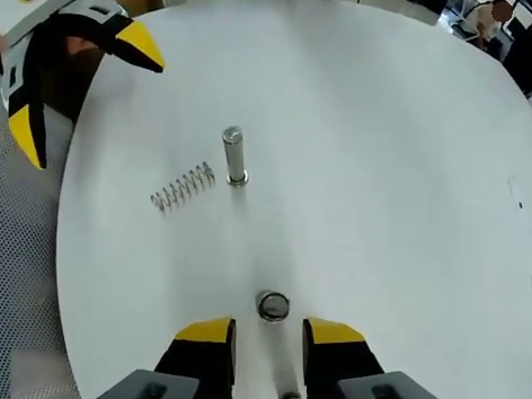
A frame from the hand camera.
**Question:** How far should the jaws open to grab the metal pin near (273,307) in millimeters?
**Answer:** 22mm

